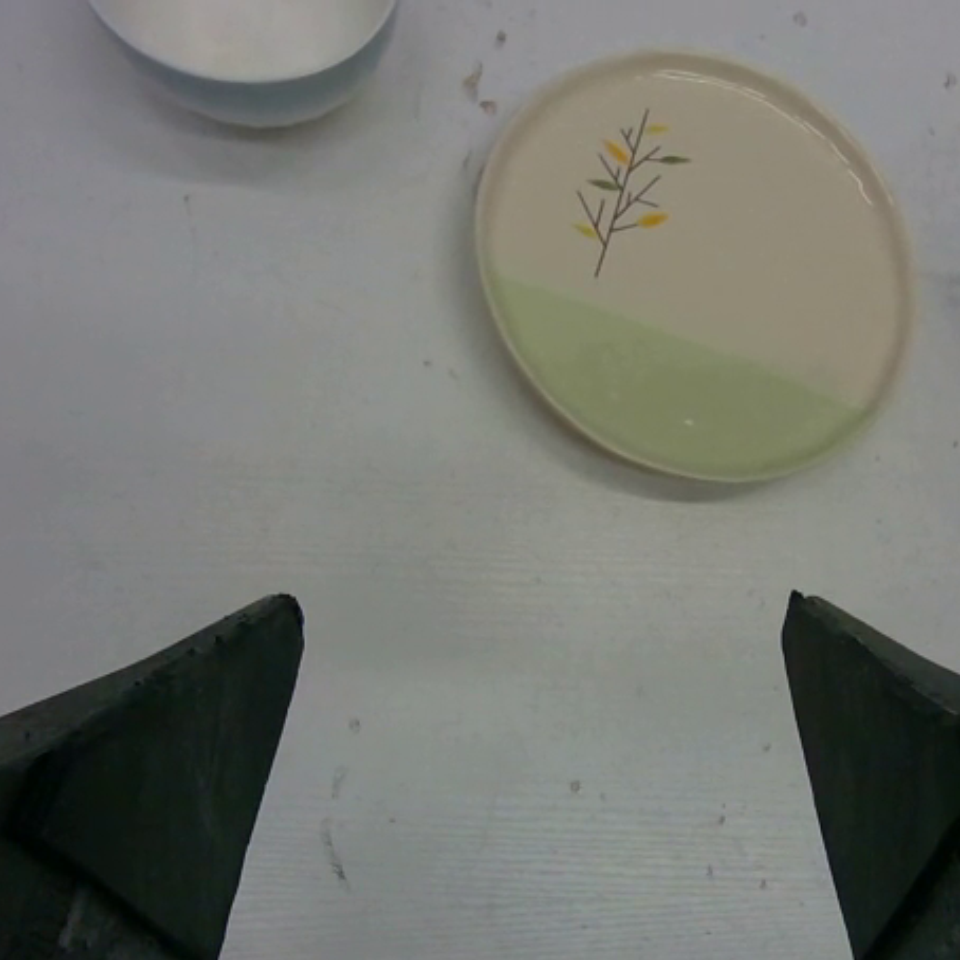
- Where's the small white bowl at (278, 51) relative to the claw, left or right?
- Left
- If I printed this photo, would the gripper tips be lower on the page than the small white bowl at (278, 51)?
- Yes
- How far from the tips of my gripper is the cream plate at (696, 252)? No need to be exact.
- 283 mm
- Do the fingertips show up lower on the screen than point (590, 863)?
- No
